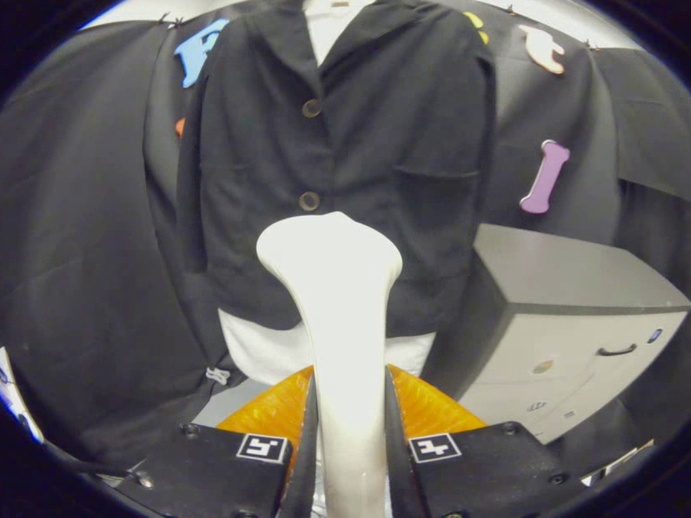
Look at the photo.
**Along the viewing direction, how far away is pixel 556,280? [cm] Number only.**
28.1

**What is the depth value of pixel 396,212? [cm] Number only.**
29.8

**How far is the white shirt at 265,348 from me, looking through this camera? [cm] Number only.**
39.2

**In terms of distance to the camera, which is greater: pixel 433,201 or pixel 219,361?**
pixel 219,361

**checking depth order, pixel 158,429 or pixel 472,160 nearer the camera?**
pixel 472,160

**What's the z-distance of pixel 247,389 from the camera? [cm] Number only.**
131.4

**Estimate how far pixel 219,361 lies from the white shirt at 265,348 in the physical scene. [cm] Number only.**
115.4

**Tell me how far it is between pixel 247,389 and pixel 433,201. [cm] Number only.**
153.4

